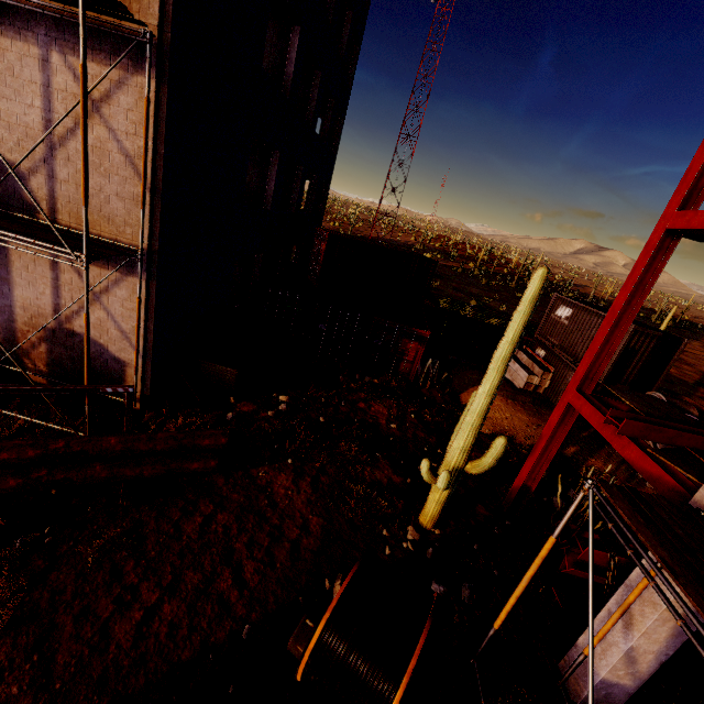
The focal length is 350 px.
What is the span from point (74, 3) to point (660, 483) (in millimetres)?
12449

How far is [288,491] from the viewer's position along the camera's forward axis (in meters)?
8.30

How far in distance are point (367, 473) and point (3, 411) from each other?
8.51 metres

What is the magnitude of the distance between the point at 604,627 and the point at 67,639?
7.87 metres

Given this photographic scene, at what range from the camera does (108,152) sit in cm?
735

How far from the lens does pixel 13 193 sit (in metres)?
7.85

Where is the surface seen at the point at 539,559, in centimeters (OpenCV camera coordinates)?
(270, 298, 506)

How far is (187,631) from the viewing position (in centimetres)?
534

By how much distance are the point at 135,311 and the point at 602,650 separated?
442 inches

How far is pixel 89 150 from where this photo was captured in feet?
24.2

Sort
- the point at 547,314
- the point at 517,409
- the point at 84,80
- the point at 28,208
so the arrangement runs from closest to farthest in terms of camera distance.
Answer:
the point at 84,80 < the point at 28,208 < the point at 517,409 < the point at 547,314

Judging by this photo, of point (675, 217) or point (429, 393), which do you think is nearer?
point (675, 217)

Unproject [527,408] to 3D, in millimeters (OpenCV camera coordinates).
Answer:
(7761, 2506, 15570)

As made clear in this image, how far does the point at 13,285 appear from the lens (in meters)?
8.63

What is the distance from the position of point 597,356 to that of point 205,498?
9304 millimetres

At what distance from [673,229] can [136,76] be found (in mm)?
10964

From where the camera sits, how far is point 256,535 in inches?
280

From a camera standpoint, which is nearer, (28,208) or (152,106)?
(152,106)

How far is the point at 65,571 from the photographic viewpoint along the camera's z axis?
565 centimetres

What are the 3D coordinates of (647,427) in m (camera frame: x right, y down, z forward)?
(5.35, 1.36, 6.38)

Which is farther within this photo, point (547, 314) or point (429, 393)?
point (547, 314)

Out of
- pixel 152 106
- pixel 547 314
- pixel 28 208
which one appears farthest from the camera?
pixel 547 314

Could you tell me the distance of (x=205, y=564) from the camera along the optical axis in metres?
6.32
